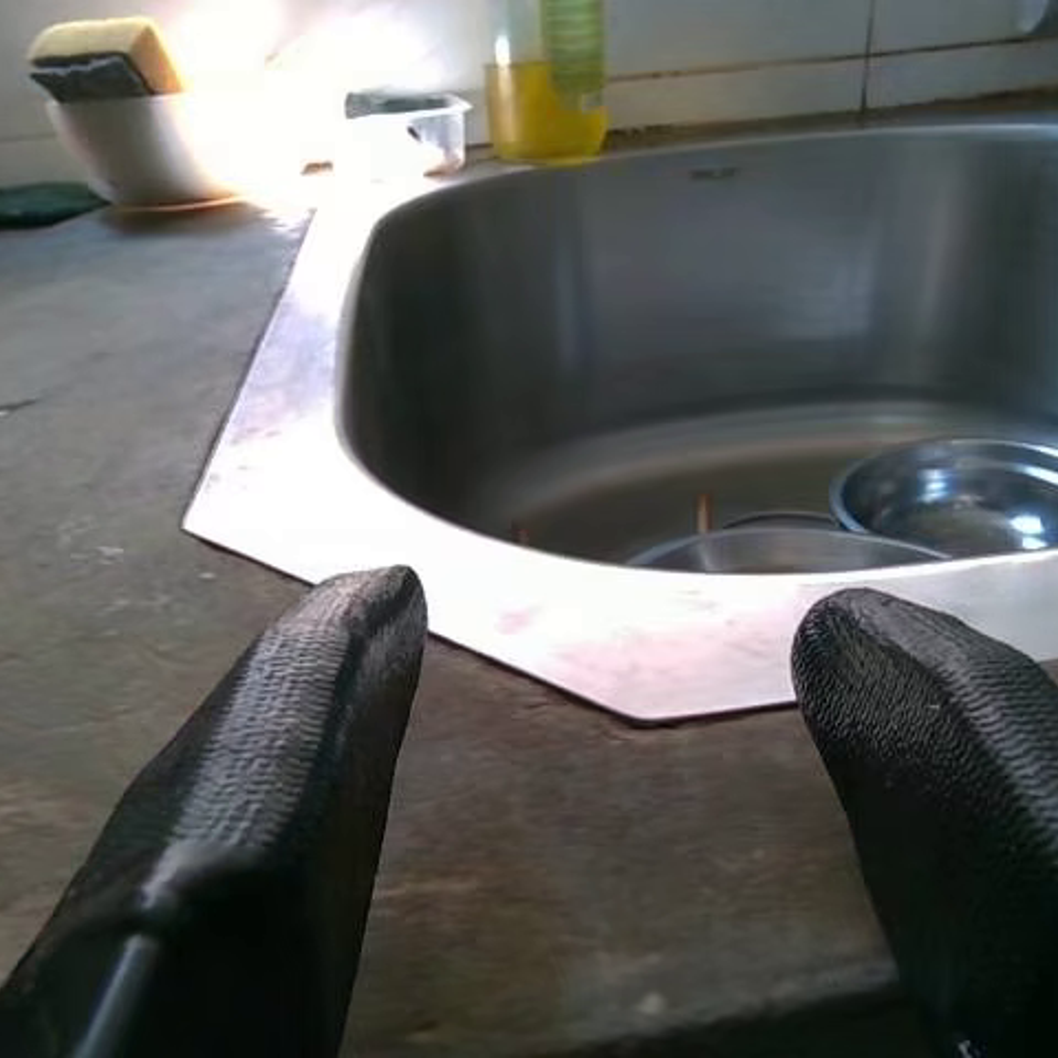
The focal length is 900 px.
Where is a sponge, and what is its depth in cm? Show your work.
Location: (109, 56)
Edges: (32, 65), (168, 54)
Apparent size = √((168 - 32)² + (65 - 54)²) = 136 px
True size ≈ 6.7 cm
Distance = focal length × true size / apparent size = 900 × 6.7 / 136 = 44.3 cm
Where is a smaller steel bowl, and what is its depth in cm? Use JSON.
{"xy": [959, 497], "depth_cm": 51.2}
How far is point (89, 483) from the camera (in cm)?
19.9
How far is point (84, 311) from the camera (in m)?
0.330
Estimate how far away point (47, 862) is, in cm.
10.6
